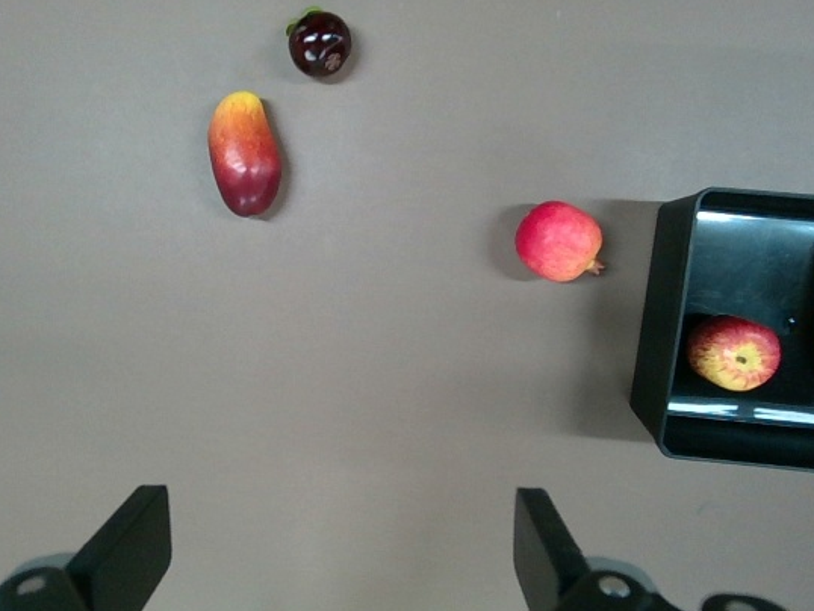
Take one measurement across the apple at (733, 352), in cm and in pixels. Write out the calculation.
Actual span: about 6.8 cm
Edge pixels: (722, 388), (745, 319)
Apparent span = sqrt((745 - 722)^2 + (388 - 319)^2) = 73 px
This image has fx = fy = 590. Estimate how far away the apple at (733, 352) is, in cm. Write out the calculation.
Depth = focal length * actual span / apparent span = 590 * 6.8 / 73 = 55.0 cm
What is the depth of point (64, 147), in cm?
62.9
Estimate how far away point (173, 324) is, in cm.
64.8
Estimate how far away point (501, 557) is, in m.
0.660
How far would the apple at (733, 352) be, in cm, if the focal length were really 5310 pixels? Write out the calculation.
Depth = focal length * actual span / apparent span = 5310 * 6.8 / 73 = 494.6 cm
